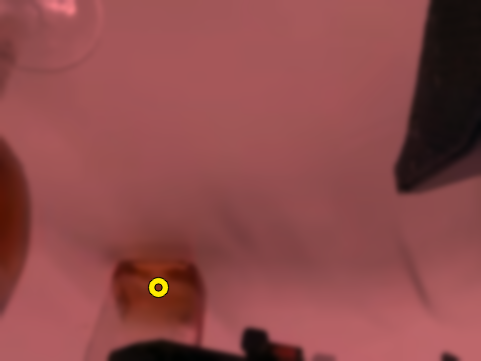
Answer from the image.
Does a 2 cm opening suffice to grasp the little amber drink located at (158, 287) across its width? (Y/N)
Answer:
N
